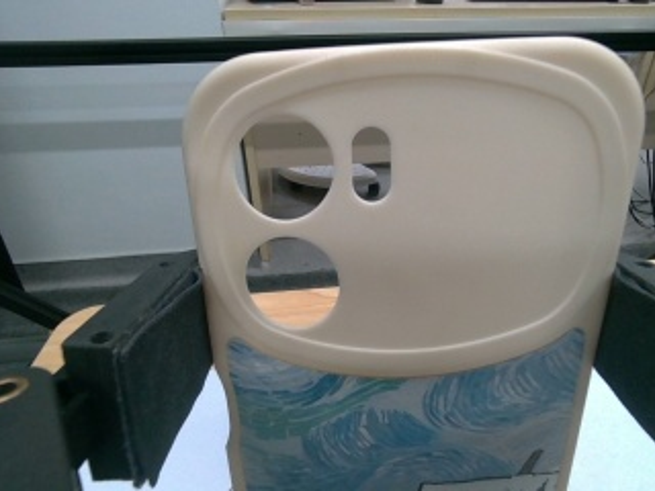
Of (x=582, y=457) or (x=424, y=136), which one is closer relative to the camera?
(x=424, y=136)

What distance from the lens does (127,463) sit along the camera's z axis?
2.62 inches

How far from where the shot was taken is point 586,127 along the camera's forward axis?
67 mm

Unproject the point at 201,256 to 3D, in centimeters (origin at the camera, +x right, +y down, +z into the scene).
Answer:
(-2.2, 0.2, 8.1)

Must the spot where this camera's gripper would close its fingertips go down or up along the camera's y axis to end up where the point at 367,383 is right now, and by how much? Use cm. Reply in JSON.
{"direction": "down", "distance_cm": 1.8}

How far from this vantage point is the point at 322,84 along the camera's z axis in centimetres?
6.8

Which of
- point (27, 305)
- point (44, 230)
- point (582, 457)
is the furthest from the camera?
point (44, 230)

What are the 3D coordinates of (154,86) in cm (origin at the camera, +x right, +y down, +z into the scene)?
(-43.7, -40.3, 114.4)

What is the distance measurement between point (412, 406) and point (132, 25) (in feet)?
4.00

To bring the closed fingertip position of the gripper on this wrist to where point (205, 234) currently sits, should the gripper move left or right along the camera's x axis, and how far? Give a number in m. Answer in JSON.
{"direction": "left", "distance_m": 0.038}

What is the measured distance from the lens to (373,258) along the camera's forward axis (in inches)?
2.99

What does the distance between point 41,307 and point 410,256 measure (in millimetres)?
1265

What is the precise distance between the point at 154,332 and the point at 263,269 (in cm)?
147.8

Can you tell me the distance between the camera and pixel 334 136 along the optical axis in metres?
0.07

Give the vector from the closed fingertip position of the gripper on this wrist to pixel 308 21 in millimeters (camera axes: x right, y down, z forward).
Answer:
(-64, -561, 982)

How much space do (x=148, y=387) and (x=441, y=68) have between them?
66 millimetres

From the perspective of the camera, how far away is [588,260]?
75mm

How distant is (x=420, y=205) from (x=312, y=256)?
59.08 inches

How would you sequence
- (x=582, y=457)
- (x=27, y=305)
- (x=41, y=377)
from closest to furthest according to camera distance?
(x=41, y=377) < (x=582, y=457) < (x=27, y=305)

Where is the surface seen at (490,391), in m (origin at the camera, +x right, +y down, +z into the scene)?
(0.030, 0.027, 0.081)

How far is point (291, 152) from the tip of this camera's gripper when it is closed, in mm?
1234

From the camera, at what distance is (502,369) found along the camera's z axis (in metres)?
0.08

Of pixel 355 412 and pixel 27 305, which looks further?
pixel 27 305

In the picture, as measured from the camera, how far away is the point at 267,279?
1485 mm

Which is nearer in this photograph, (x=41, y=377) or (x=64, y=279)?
(x=41, y=377)

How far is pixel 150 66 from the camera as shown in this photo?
3.674 feet

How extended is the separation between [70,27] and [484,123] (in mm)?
1266
